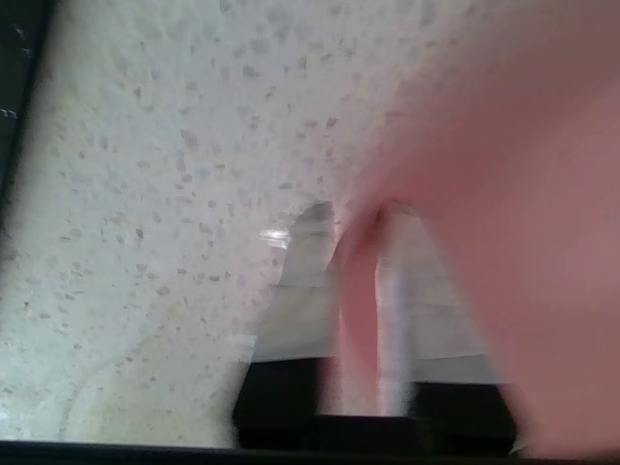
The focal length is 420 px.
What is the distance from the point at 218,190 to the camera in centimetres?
12.7

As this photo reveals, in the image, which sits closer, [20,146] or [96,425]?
[20,146]

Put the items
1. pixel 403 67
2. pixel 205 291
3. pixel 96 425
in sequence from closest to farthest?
pixel 403 67 < pixel 205 291 < pixel 96 425

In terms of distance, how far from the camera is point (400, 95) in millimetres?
116

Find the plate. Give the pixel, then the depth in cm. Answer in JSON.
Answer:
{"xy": [575, 227], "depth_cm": 13.4}

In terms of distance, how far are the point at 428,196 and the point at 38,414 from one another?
0.622ft

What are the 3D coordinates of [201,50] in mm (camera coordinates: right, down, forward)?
(-27, -45, 103)

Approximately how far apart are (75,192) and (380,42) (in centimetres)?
9.6

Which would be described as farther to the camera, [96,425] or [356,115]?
[96,425]

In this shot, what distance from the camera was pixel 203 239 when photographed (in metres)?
0.137

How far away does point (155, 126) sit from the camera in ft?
0.374

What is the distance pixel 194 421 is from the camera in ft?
0.642

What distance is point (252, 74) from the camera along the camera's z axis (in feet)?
0.354

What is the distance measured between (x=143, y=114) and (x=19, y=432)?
17.1cm

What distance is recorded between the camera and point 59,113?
110mm

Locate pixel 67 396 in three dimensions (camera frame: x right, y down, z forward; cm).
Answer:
(-10.4, 7.1, 17.7)

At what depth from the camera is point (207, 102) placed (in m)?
0.111

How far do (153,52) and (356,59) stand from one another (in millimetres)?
51
